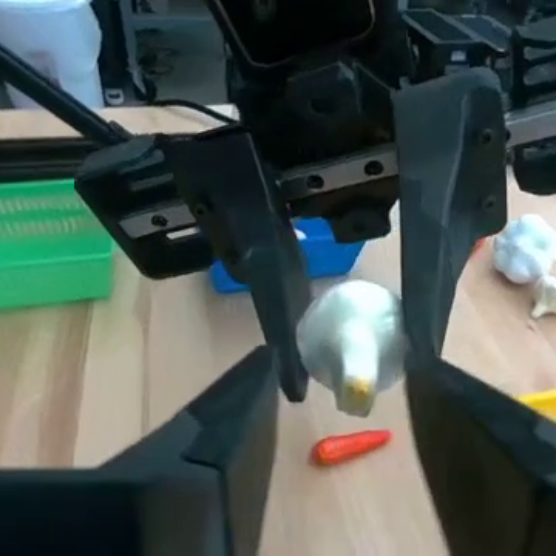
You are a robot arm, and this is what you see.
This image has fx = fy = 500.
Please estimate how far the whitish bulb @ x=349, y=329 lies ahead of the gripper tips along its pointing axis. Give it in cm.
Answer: 0.8 cm
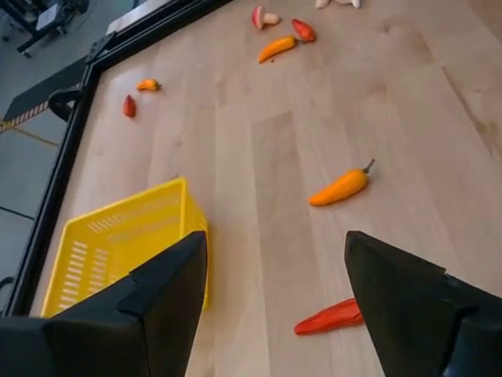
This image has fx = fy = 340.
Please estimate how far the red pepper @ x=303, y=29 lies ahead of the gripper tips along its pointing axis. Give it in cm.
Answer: 33.9 cm
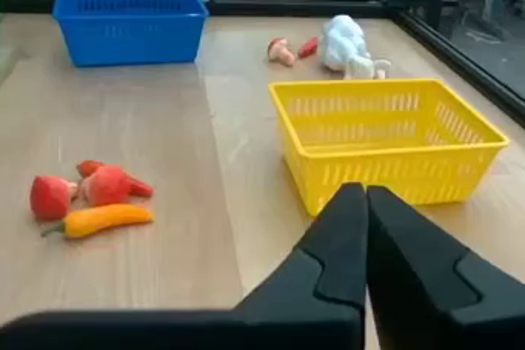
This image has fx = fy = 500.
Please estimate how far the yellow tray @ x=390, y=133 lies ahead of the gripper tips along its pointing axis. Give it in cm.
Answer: 30.3 cm
